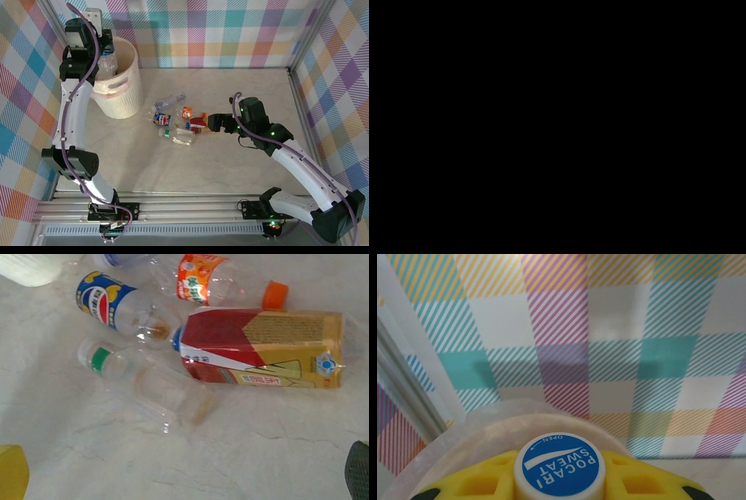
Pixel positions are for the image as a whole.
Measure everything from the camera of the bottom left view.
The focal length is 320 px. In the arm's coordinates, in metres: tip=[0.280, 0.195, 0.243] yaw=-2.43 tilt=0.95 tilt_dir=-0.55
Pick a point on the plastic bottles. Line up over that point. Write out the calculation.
Plastic bottles: at (251, 351)
Going straight down, the gripper lands at: (288, 476)
Offset right in the picture ~ -0.009 m
Offset up in the picture ~ 0.096 m
Picture right, in the arm's axes = (cos(yaw), sin(yaw)) = (cos(-2.43), sin(-2.43)) = (-0.757, -0.653)
Picture up, in the arm's axes = (-sin(yaw), cos(yaw)) = (0.653, -0.757)
Move = offset right * picture right + offset up * picture up = -0.009 * (-0.757, -0.653) + 0.096 * (0.653, -0.757) = (0.070, -0.067) m
Target = tip + move = (0.280, 0.195) + (0.070, -0.067) = (0.350, 0.128) m
Distance to move = sqrt(0.070**2 + (-0.067)**2) = 0.097 m
Lined up already (within 0.02 m)? 0.097 >= 0.02, so no
